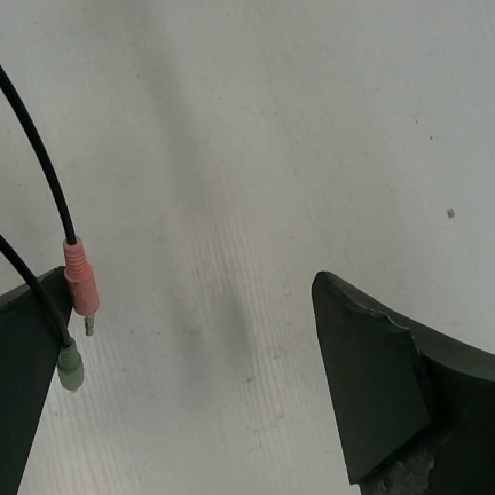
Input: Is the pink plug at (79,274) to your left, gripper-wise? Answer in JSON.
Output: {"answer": true}
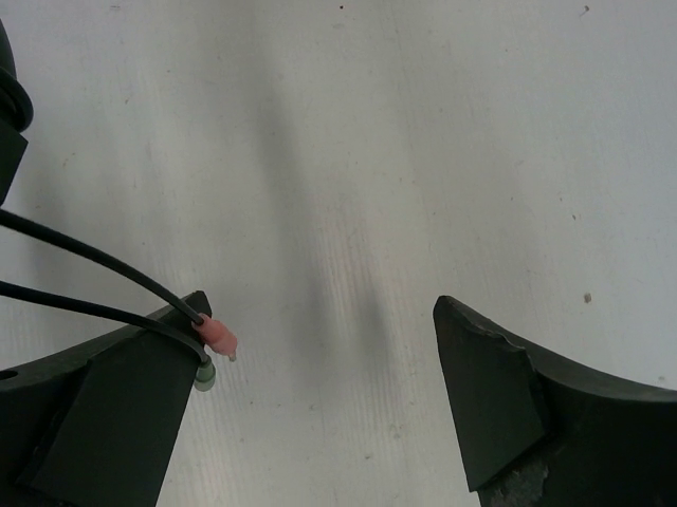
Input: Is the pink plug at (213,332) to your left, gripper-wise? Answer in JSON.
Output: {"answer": true}
